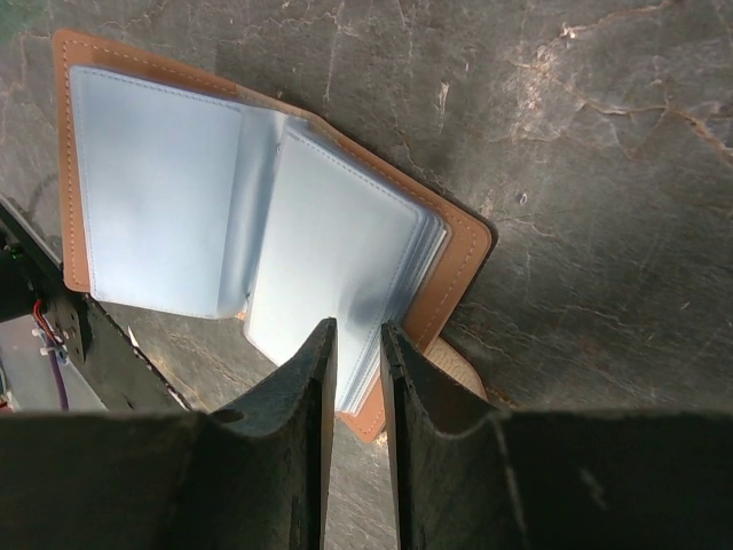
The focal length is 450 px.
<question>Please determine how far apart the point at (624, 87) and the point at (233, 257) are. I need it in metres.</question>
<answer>Estimated: 0.135 metres.</answer>
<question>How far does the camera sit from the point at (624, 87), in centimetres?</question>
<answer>About 9.4 centimetres from the camera.</answer>
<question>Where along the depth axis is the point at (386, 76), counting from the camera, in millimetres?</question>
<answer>Roughly 129 millimetres from the viewpoint.</answer>
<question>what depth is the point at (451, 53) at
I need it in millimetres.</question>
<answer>It's 115 millimetres away.</answer>
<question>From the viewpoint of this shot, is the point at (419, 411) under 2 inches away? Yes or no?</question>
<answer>No.</answer>
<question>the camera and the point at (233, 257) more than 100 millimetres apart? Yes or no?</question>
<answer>Yes.</answer>
